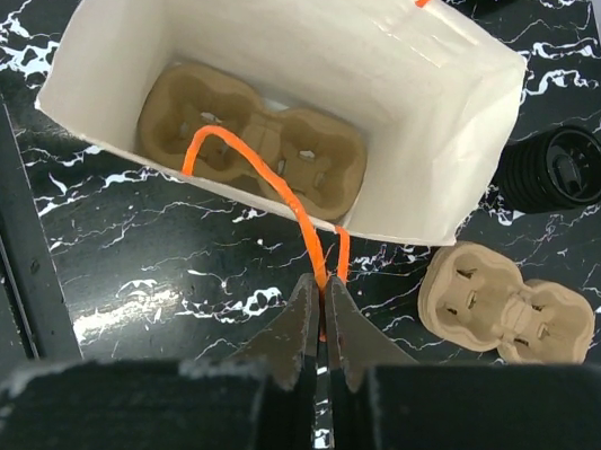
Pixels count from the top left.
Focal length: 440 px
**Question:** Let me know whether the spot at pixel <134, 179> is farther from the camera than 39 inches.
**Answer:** no

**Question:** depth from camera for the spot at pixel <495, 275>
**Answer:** 18.8 inches

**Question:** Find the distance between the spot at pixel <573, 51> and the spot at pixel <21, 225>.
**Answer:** 26.6 inches

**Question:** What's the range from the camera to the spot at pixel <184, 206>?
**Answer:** 18.1 inches

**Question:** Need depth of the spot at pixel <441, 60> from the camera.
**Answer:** 10.4 inches

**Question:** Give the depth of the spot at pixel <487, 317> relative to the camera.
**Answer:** 18.8 inches

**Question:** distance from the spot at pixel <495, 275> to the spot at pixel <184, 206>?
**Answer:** 13.5 inches

